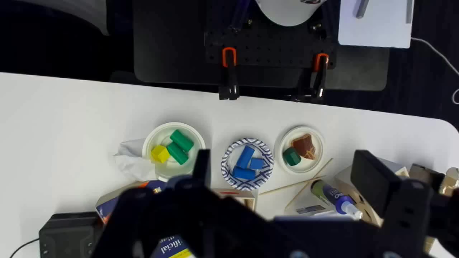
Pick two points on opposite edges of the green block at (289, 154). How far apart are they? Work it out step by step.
Physical span ≈ 5.1 cm
Edges: (286, 149), (296, 164)
Span in the image = √((296 - 286)² + (164 - 149)²) = 18 px
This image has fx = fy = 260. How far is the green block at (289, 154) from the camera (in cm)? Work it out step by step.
Depth = focal length × physical span / span in the image = 260 × 5.1 / 18 = 73.7 cm
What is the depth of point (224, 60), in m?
0.586
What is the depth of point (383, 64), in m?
0.694
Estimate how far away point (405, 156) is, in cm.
89.2
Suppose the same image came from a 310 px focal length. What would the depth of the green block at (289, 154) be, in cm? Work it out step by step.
Depth = focal length × physical span / span in the image = 310 × 5.1 / 18 = 87.8 cm
